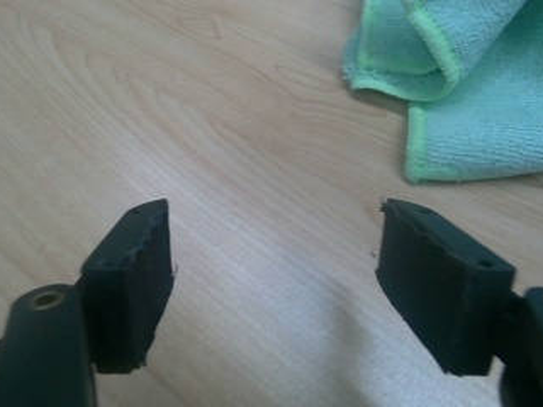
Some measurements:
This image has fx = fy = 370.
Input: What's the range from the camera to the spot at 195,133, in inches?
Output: 6.8
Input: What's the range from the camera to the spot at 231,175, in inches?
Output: 6.3
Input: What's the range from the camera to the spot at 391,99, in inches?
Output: 7.2
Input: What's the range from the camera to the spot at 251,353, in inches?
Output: 5.0
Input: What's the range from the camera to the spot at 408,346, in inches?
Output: 5.1
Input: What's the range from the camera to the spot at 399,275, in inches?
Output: 3.6
